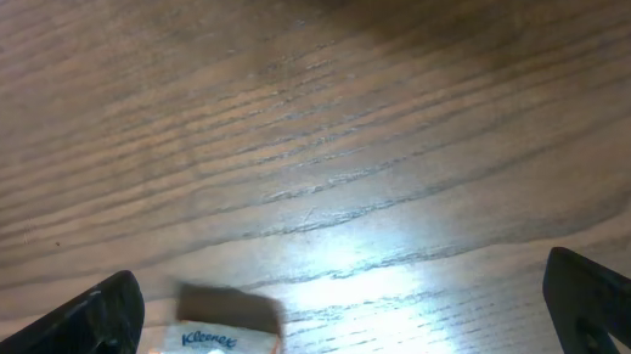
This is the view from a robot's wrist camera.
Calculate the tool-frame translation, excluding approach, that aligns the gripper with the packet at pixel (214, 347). left 2.1 in, down 3.4 in
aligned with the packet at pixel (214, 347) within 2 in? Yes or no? no
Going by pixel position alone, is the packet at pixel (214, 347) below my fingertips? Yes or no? yes
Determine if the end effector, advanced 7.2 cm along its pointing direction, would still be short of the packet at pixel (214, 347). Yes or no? no
